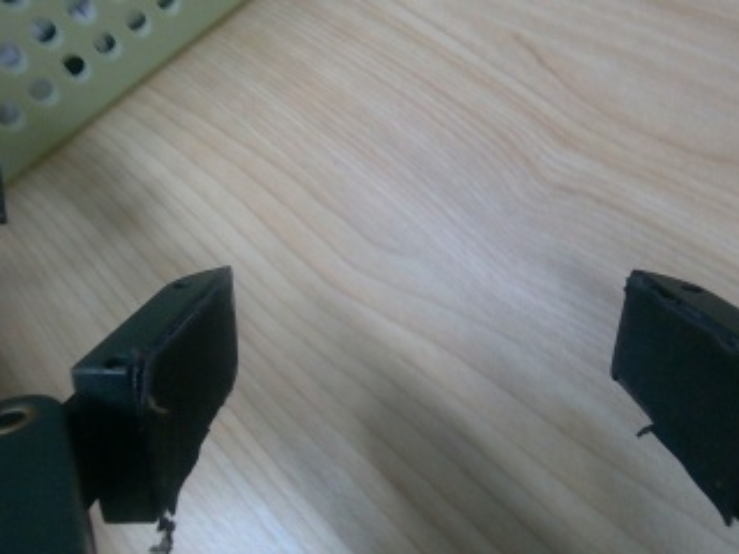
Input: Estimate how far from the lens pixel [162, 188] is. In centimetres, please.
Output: 18.7
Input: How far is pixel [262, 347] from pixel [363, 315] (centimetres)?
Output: 3.2
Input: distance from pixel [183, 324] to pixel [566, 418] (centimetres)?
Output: 9.7
